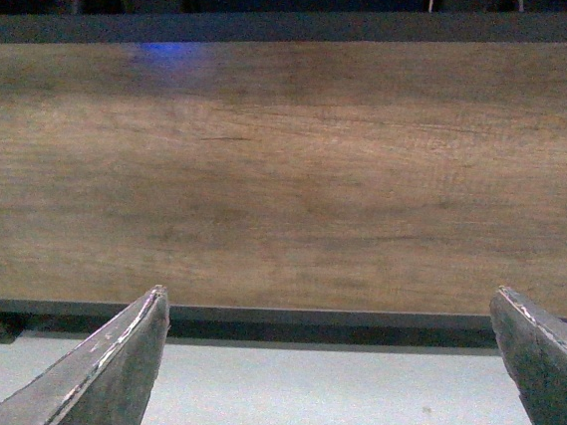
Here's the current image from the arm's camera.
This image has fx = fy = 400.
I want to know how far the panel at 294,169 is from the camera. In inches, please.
Approximately 19.9 in

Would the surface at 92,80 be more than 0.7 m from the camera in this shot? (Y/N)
N

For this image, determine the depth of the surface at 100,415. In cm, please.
Approximately 7.2 cm

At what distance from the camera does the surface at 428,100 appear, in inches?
Approximately 17.7 in

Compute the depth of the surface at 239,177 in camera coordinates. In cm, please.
Approximately 51.9 cm

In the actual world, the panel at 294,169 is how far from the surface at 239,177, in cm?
Approximately 7.3 cm

